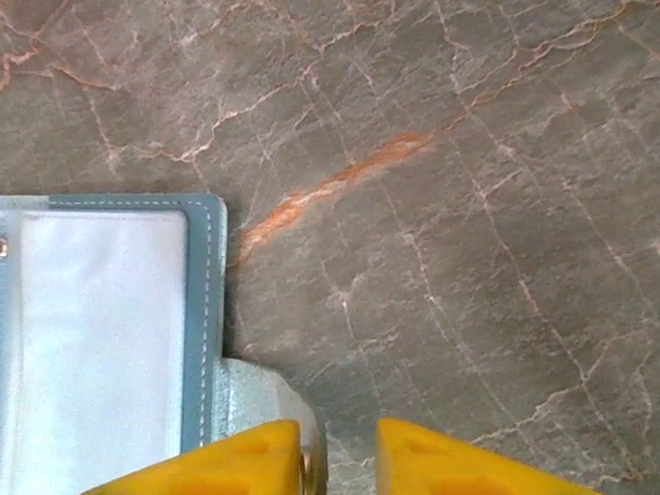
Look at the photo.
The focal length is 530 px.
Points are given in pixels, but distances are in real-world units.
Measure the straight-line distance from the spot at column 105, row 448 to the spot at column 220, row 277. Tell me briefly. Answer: That's roughly 0.055 m.
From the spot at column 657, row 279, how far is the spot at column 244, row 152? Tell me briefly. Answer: 0.098 m or so.
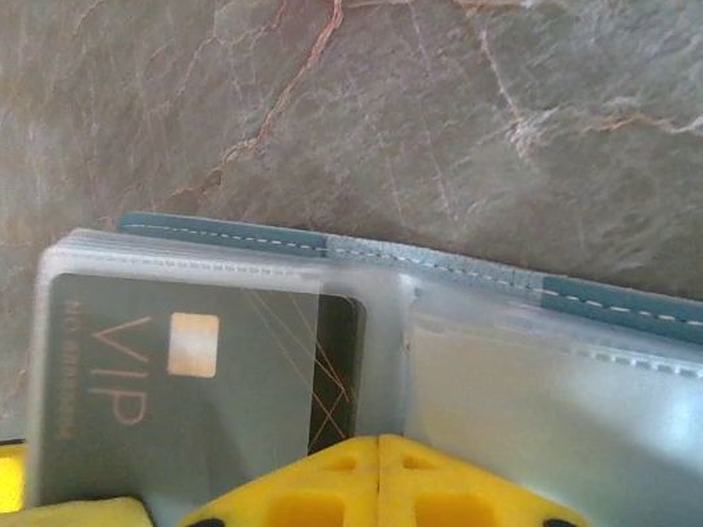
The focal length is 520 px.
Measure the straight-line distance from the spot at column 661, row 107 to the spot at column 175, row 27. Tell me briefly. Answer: That's roughly 0.136 m.
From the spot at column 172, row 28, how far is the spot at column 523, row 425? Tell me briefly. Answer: 0.146 m or so.
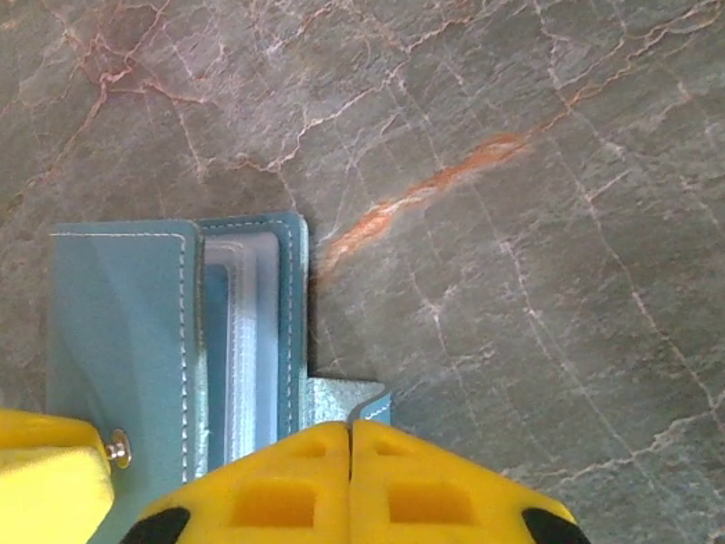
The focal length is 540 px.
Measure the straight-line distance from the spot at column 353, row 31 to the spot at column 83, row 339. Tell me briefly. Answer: That's roughly 0.102 m.
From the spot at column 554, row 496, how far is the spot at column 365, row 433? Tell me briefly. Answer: 0.049 m or so.
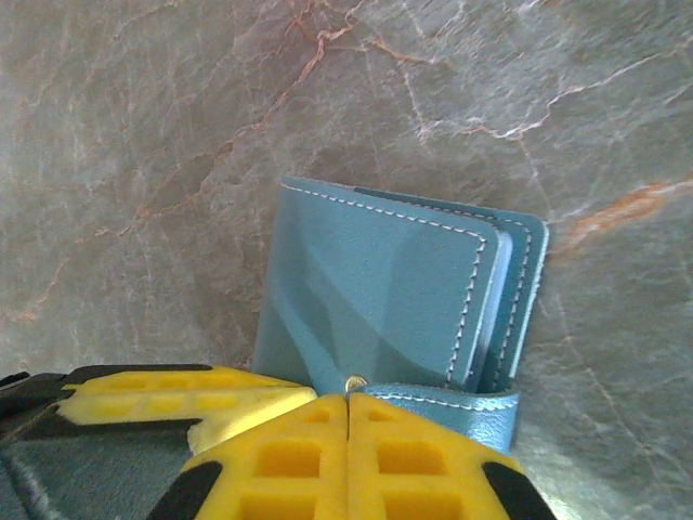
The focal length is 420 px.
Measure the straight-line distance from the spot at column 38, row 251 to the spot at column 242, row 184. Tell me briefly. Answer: That's roughly 0.202 m.
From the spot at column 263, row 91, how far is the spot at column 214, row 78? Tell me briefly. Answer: 0.031 m or so.
